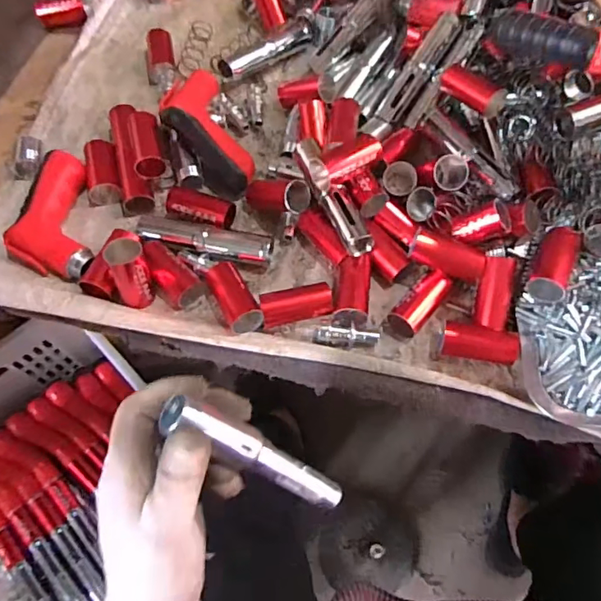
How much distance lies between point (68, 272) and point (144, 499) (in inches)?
9.74

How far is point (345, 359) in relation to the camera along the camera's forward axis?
428 millimetres

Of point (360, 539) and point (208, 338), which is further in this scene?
point (360, 539)

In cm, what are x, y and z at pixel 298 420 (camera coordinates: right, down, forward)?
(-0.2, 22.5, 94.6)

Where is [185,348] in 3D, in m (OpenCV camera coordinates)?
(-0.100, 0.042, 0.445)

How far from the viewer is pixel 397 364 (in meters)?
0.423

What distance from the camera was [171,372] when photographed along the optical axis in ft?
2.979

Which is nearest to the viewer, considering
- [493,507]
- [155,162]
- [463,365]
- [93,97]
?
[463,365]

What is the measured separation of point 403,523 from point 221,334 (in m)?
0.658

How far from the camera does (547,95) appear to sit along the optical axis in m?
0.447

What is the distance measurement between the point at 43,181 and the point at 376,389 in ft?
1.190

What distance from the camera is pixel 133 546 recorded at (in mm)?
268

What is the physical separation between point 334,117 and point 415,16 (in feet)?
0.529

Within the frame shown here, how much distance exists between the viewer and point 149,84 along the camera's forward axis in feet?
1.917

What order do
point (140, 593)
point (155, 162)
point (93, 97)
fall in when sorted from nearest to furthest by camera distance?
point (140, 593)
point (155, 162)
point (93, 97)

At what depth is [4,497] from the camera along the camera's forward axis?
2.671ft

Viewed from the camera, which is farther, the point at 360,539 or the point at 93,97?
the point at 360,539

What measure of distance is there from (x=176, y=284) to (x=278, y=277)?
92 mm

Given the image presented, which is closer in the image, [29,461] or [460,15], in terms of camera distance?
[460,15]

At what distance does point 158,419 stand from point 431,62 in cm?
44.2

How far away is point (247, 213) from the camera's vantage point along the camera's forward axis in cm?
50.2

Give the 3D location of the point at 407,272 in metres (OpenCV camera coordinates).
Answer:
(0.101, -0.027, 0.468)

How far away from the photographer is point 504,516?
34.59 inches
